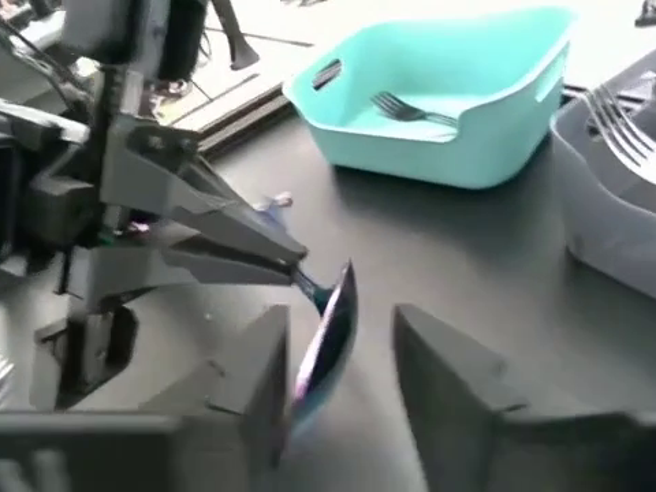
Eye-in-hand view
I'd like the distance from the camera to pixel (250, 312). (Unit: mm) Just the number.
314

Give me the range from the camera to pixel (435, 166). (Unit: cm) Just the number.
32

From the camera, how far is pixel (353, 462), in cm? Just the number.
22

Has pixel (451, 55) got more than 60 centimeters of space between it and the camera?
no

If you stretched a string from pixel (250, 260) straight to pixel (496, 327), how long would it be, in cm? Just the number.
15

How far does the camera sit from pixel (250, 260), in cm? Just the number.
17

